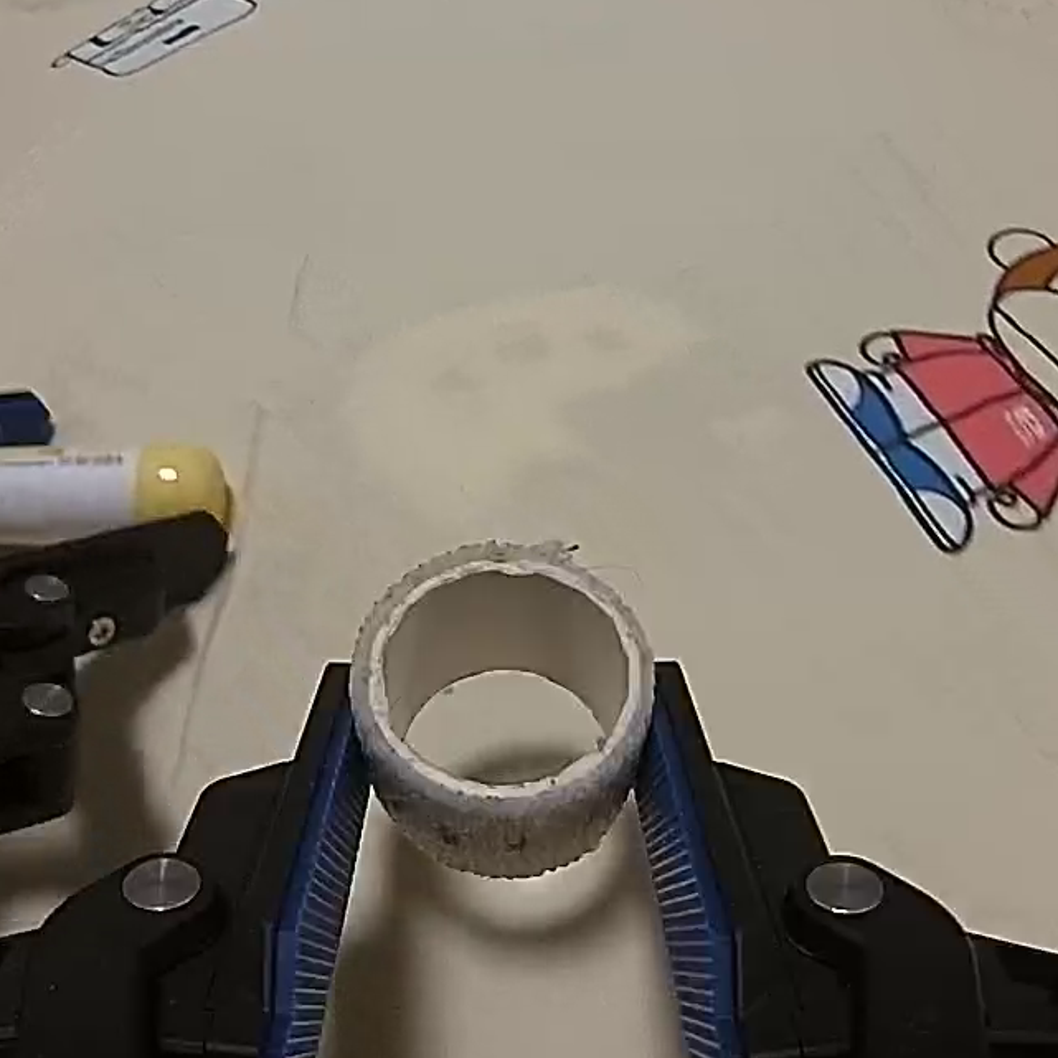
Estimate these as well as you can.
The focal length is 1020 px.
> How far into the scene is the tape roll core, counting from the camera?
0.120 m.
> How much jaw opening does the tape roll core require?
0.032 m.
